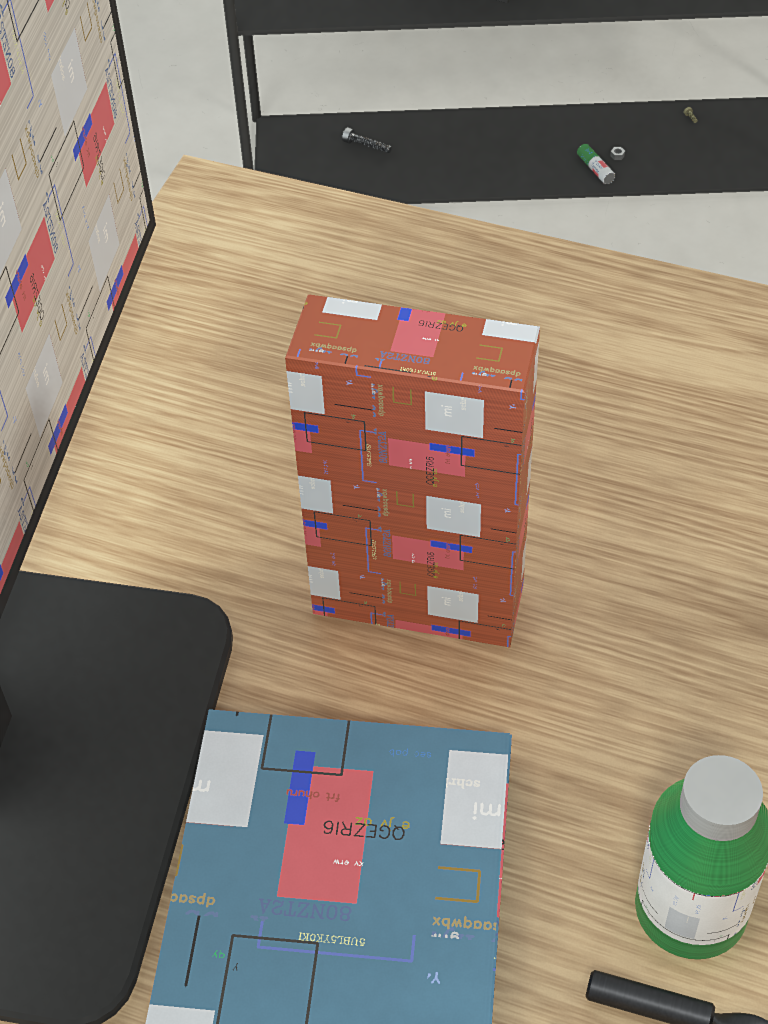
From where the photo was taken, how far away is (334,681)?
789 millimetres

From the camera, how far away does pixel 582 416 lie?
0.889 metres

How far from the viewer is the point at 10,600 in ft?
2.664

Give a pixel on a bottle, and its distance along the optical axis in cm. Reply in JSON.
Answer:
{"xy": [704, 859], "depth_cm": 64.0}

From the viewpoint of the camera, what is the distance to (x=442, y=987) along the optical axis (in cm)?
66.8

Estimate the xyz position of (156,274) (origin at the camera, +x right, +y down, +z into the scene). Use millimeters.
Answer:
(-133, -138, 966)

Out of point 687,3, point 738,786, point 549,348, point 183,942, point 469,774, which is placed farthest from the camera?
point 687,3

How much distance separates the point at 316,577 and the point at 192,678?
0.247 feet

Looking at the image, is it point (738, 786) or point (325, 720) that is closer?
point (738, 786)

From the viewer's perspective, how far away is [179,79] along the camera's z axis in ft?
7.552

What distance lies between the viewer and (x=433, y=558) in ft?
2.477

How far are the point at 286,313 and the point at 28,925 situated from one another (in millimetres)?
386

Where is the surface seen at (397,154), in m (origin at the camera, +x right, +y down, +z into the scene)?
(0.018, -0.470, 2.179)

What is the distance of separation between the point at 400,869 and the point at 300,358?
0.719ft

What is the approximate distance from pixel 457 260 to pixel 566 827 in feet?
1.209

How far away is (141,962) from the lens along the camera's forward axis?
0.702 metres

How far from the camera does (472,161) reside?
2166mm

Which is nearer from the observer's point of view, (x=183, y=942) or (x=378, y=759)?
(x=183, y=942)
